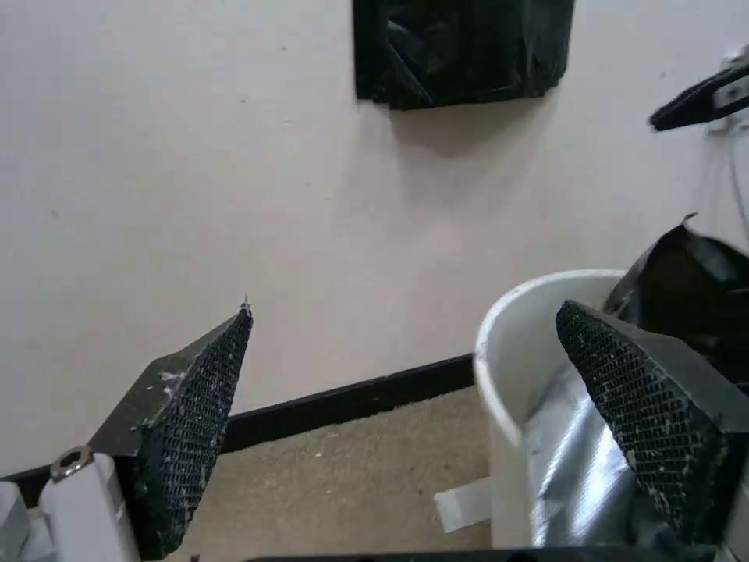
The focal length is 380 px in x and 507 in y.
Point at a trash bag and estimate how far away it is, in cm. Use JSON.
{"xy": [427, 53], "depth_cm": 49.1}
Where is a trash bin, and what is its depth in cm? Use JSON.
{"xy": [519, 350], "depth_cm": 39.9}
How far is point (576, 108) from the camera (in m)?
0.587
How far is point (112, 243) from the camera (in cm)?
52.2
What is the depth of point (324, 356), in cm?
64.8
